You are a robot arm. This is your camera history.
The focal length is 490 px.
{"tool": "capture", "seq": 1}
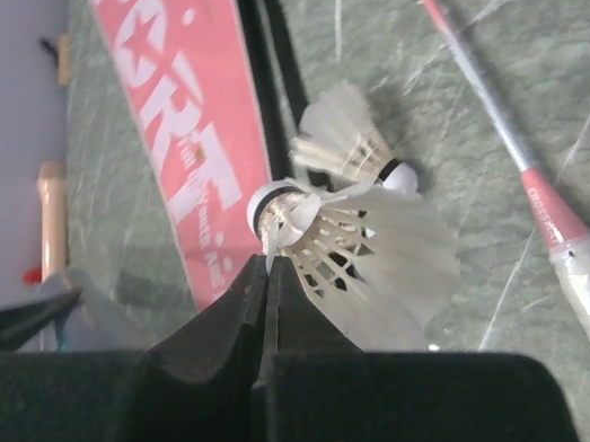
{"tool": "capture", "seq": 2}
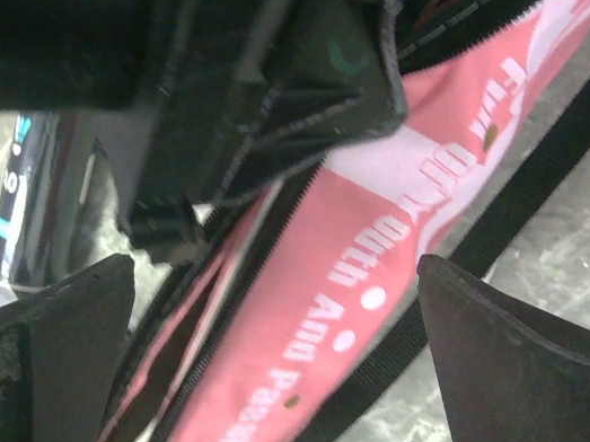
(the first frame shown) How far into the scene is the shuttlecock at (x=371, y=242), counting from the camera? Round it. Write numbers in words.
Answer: eighteen centimetres
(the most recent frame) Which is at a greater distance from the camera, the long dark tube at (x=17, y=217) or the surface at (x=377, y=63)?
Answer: the long dark tube at (x=17, y=217)
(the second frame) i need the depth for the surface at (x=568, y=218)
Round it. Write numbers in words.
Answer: twenty-nine centimetres
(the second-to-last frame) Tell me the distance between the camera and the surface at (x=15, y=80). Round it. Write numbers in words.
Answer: seventy centimetres
